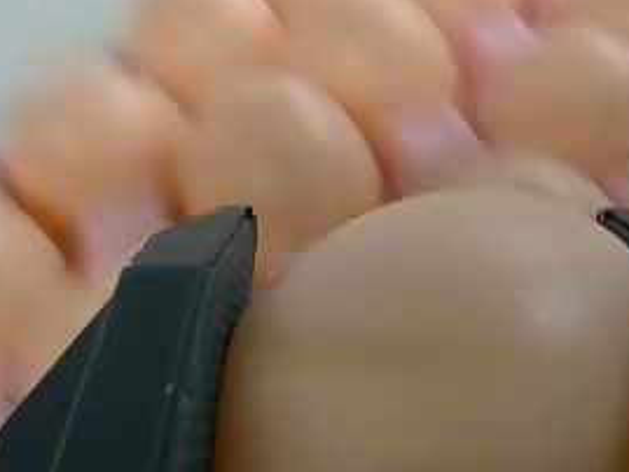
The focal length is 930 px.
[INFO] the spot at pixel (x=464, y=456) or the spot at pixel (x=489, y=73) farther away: spot at pixel (x=489, y=73)
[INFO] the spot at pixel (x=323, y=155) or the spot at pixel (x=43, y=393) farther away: spot at pixel (x=323, y=155)
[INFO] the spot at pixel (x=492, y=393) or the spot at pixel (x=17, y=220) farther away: spot at pixel (x=17, y=220)
